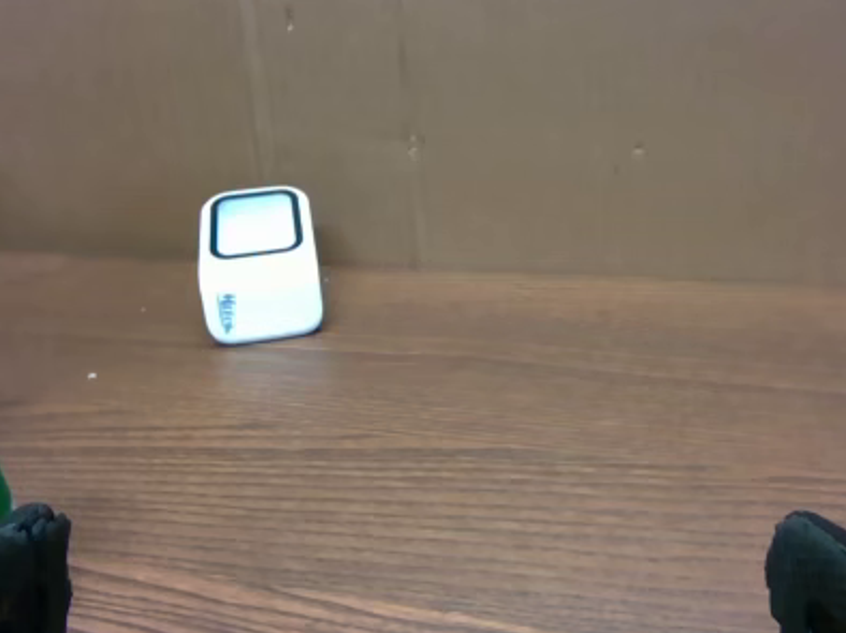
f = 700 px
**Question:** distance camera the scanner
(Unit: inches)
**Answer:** 21 inches.

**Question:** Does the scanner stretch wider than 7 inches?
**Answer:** No.

